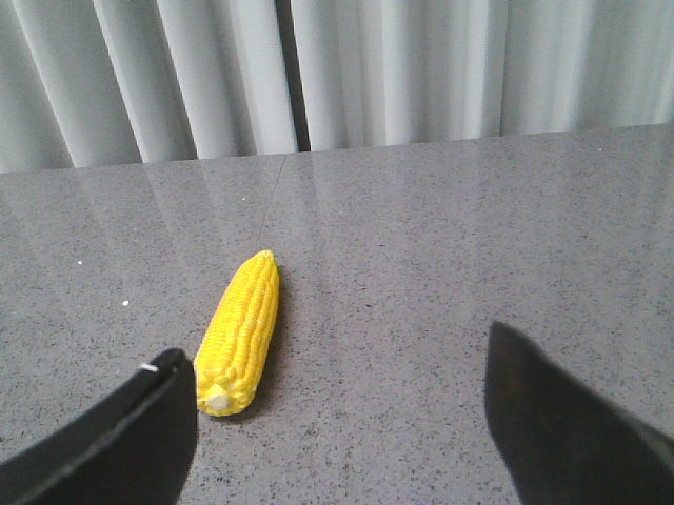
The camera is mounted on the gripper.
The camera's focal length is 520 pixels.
Seen from the wrist camera, the corn @ 230,358 is offset from the fingertips by 7.4 centimeters left.
The corn @ 230,358 appears at a camera distance of 35.1 centimeters.
